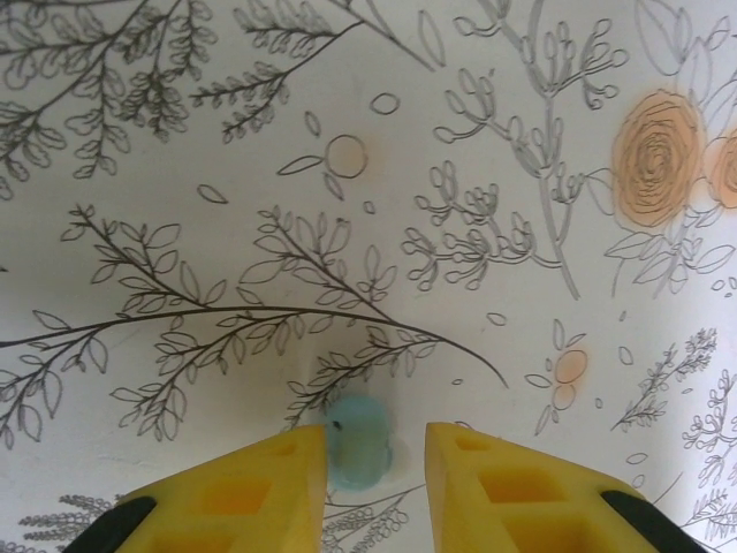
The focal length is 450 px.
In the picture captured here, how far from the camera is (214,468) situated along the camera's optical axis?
72 mm

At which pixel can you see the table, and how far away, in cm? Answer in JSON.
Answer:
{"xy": [207, 138], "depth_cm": 8.2}

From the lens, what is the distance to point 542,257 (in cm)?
12.1

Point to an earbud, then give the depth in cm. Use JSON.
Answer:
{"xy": [356, 447], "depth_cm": 10.9}

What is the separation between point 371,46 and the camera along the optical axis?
90 mm

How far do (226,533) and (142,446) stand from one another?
4.2cm

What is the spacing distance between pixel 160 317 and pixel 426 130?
0.067 meters

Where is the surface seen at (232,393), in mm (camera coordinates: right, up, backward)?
(-30, -25, -95)

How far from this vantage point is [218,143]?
0.083m

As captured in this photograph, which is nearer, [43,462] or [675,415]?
[43,462]

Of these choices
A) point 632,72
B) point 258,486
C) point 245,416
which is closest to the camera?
point 258,486

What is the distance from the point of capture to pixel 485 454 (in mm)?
76

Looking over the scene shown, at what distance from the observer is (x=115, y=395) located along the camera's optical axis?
8.6 cm

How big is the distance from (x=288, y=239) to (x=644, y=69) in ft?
0.351

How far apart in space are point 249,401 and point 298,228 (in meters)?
0.039

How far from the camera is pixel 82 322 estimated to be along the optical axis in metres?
0.081

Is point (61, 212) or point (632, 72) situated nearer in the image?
point (61, 212)

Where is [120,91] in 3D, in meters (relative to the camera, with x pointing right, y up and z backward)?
(-0.042, 0.031, -0.075)

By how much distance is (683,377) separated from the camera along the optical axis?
0.162 metres
